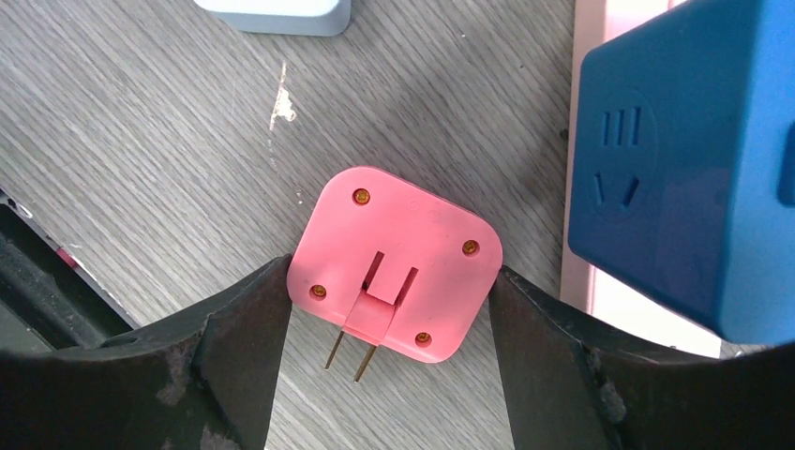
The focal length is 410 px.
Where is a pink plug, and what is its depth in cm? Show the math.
Location: (396, 264)
Opposite edges: (299, 243), (471, 324)
Size in pixels = sqrt((471 - 299)^2 + (324 - 243)^2) = 190 px
Real size: about 6.4 cm
Distance from the camera = focal length * real size / size in pixels = 410 * 6.4 / 190 = 13.8 cm
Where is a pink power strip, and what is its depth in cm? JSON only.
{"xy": [594, 292], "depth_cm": 12.7}
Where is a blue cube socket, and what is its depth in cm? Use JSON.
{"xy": [682, 216], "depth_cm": 7.4}
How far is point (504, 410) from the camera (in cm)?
16.3
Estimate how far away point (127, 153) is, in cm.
14.5
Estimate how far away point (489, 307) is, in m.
0.147
